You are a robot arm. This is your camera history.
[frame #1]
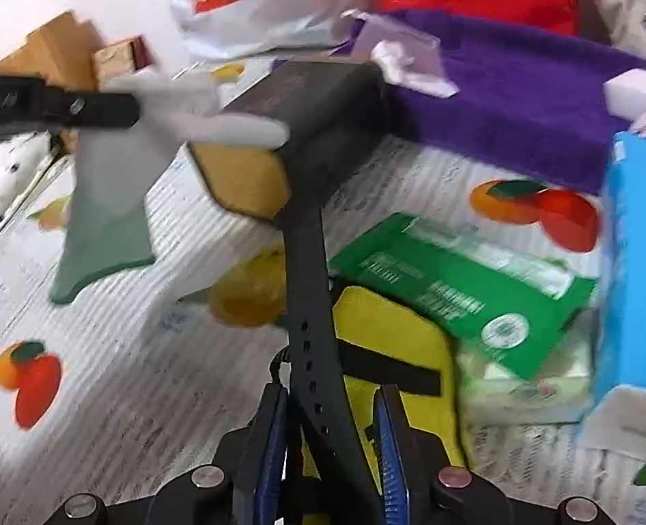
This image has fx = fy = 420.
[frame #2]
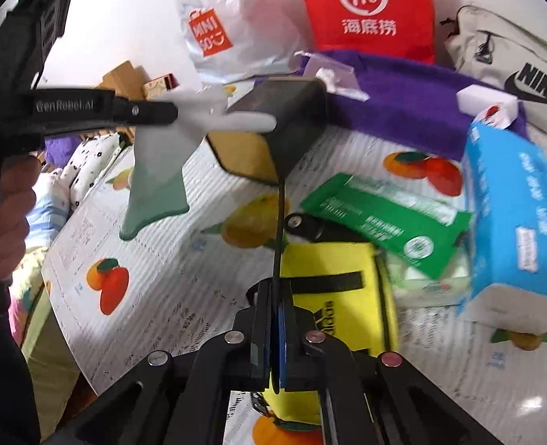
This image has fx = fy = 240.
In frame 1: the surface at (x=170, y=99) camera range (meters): 0.189
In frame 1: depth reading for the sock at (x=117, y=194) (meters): 0.191
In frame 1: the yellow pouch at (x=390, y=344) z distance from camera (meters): 0.146
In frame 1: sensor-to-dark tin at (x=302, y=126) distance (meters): 0.221
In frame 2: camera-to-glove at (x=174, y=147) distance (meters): 0.171
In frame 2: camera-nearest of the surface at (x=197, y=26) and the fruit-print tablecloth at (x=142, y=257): fruit-print tablecloth at (x=142, y=257)
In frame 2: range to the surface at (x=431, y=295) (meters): 0.116
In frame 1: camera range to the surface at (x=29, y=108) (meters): 0.113
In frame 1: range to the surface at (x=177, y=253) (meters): 0.262
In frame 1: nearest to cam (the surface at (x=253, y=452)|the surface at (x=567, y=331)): surface at (x=253, y=452)
